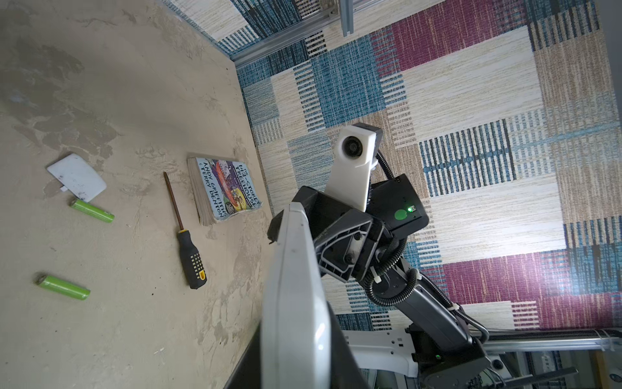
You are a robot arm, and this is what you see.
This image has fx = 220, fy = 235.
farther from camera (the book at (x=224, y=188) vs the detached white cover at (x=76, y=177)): The book
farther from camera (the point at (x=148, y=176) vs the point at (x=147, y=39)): The point at (x=147, y=39)
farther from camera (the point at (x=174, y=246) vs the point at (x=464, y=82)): The point at (x=464, y=82)
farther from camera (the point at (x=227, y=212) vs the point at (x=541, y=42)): The point at (x=541, y=42)
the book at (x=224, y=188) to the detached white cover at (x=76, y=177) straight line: 25 cm
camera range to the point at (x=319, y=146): 74 cm
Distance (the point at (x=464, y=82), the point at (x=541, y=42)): 18 cm
